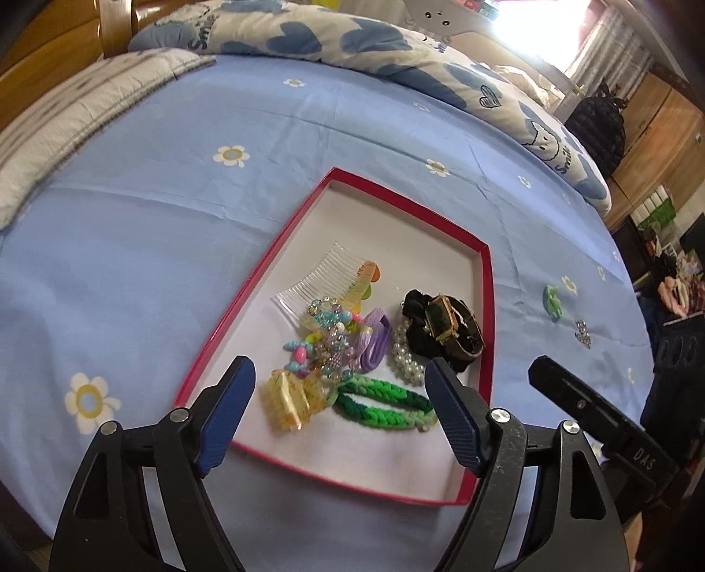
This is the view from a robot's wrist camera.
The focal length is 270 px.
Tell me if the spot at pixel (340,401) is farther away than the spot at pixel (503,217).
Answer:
nope
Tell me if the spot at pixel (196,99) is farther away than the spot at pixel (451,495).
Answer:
yep
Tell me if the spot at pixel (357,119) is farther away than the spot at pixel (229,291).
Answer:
yep
